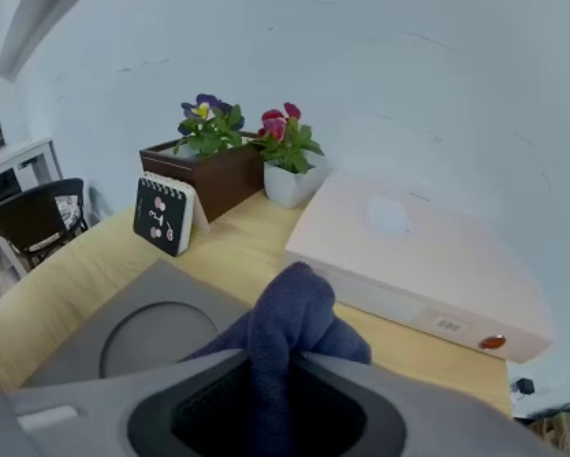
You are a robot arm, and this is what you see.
Prompt: I'm trying to tell which is farther from the camera, the dark blue cloth located at (290, 315) or the pale box located at (414, 255).
[a] the dark blue cloth [b] the pale box
Response: [b]

Prompt: Is point (301, 130) less than 5.1 in from the camera?
[a] No [b] Yes
Response: [a]

Prompt: Say whether the bench located at (250, 242) sits closer to the lens than the grey mat located at (134, 329) does.
[a] No [b] Yes
Response: [a]

